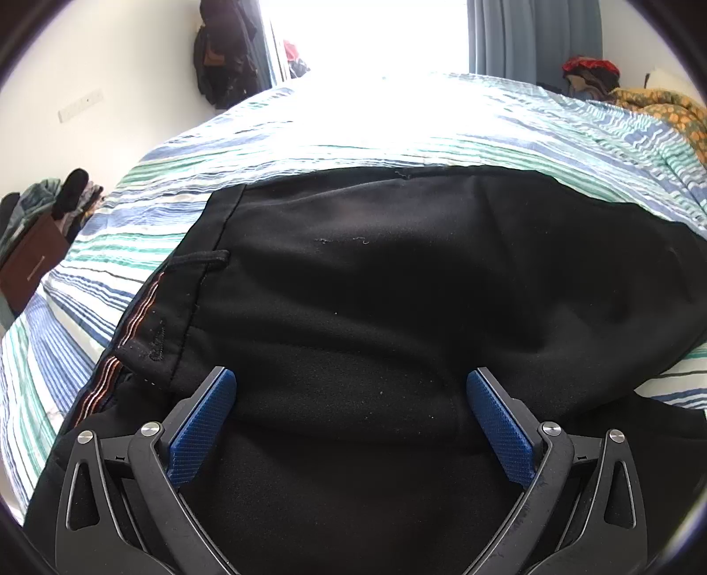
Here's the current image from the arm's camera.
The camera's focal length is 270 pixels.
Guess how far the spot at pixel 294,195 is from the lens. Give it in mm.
193 mm
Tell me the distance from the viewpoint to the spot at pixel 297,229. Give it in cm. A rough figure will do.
16 cm
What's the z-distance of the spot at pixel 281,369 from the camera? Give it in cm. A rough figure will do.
11 cm
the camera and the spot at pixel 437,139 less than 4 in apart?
no
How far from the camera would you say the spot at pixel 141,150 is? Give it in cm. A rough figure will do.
120 cm
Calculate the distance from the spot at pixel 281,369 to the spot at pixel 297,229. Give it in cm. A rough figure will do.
8 cm
